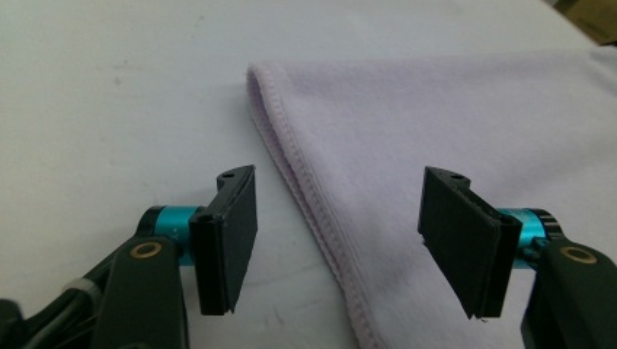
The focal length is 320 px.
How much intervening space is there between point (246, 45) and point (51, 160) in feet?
0.334

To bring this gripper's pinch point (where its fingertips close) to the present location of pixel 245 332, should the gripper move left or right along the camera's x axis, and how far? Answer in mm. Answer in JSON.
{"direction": "left", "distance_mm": 28}

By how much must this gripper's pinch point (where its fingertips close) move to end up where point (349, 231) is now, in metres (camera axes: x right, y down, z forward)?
(0.005, 0.013, 0.000)

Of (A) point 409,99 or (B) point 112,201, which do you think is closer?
(B) point 112,201

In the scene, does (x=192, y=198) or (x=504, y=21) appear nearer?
(x=192, y=198)

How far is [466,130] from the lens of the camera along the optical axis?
7.03 inches

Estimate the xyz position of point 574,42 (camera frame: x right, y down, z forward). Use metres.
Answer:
(0.287, -0.143, 0.339)

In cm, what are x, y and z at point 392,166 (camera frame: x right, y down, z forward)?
(3.6, -0.4, 13.7)

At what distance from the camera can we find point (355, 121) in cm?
15.0

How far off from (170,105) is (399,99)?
11.4 centimetres

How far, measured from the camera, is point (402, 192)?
0.128m

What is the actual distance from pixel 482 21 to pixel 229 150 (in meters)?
0.285

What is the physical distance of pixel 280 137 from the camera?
0.128 meters

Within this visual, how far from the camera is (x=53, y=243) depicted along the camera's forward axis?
0.089 meters

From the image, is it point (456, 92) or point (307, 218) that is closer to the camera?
point (307, 218)

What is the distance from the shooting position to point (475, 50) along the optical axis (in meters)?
0.247

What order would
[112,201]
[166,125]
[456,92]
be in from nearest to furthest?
1. [112,201]
2. [166,125]
3. [456,92]

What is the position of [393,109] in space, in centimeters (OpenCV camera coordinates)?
(4.4, -3.4, 16.5)

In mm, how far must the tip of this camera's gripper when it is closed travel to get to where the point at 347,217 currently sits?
10

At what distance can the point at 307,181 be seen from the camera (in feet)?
0.395

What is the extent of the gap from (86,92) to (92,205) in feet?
0.163

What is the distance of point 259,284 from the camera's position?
0.100 metres

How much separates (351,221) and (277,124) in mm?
49

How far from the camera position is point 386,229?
0.366 ft

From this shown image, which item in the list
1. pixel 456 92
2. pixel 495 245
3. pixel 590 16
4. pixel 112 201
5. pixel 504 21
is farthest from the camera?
pixel 590 16

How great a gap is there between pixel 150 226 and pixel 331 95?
4.07 inches

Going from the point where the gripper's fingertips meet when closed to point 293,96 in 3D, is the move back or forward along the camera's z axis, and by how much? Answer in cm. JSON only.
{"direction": "forward", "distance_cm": 2.3}
